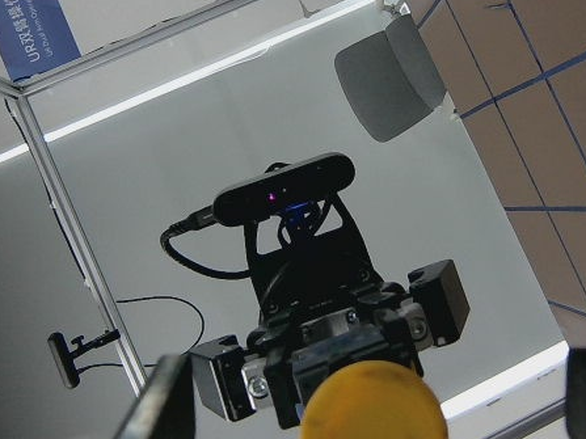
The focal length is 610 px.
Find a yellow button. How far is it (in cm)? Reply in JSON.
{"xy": [372, 410], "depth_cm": 16.8}
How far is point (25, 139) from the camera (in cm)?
138.4
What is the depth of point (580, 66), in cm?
88.2
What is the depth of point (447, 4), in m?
1.233
